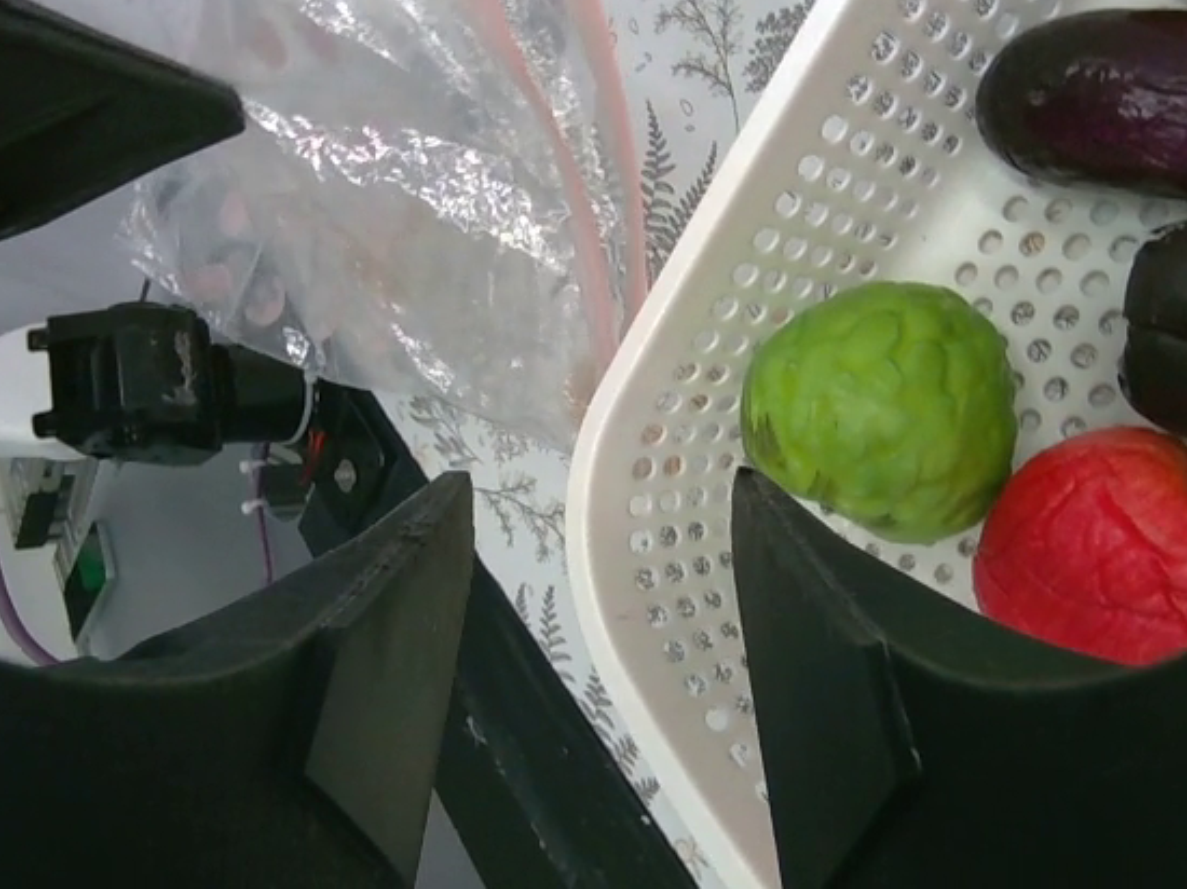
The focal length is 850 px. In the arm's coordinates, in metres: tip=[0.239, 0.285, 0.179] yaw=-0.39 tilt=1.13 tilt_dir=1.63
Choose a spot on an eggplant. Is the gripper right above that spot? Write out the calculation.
Eggplant: pixel (1157, 102)
Where the gripper would land: (844, 478)
Error right in the image ≈ 0.068 m
Error up in the image ≈ 0.086 m
Image right, in the arm's axes = (cos(yaw), sin(yaw)) = (cos(-0.39), sin(-0.39)) = (0.925, -0.380)
Image up, in the arm's axes = (-sin(yaw), cos(yaw)) = (0.380, 0.925)
Move = error right × image right + error up × image up = 0.068 × (0.925, -0.380) + 0.086 × (0.380, 0.925) = (0.096, 0.054) m
New position = tip + move = (0.239, 0.285) + (0.096, 0.054) = (0.335, 0.339) m
Length of the move = √(0.096² + 0.054²) = 0.110 m
Lined up (within 0.02 m)? 0.110 ≥ 0.02, so no
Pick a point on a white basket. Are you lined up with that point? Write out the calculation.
White basket: pixel (860, 175)
Where the gripper would land: (844, 478)
Error right in the image ≈ -0.006 m
Error up in the image ≈ 0.085 m
Image right, in the arm's axes = (cos(yaw), sin(yaw)) = (cos(-0.39), sin(-0.39)) = (0.925, -0.380)
Image up, in the arm's axes = (-sin(yaw), cos(yaw)) = (0.380, 0.925)
Move = error right × image right + error up × image up = -0.006 × (0.925, -0.380) + 0.085 × (0.380, 0.925) = (0.027, 0.081) m
New position = tip + move = (0.239, 0.285) + (0.027, 0.081) = (0.266, 0.366) m
Length of the move = √(0.027² + 0.081²) = 0.085 m
Lined up (within 0.02 m)? 0.085 ≥ 0.02, so no
